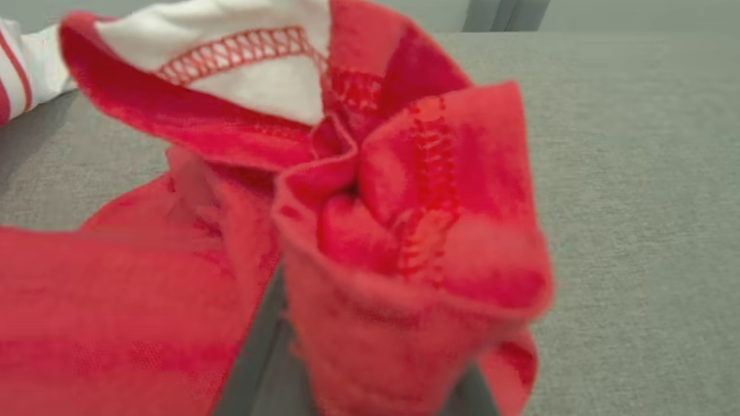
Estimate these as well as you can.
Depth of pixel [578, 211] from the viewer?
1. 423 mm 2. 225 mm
2
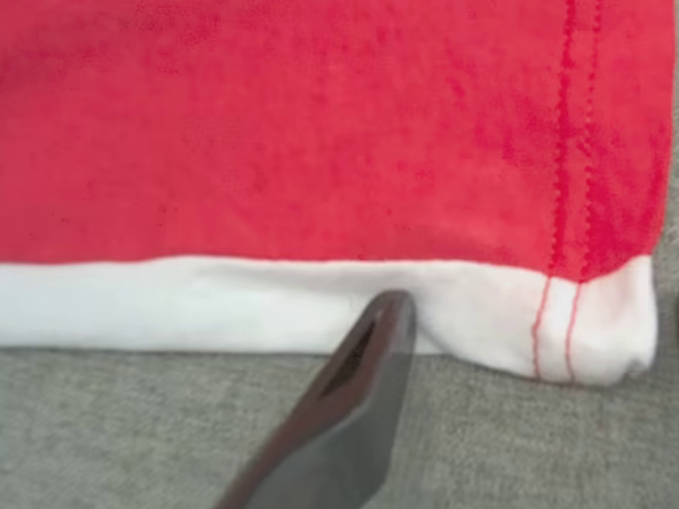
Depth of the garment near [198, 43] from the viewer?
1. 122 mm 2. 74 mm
1
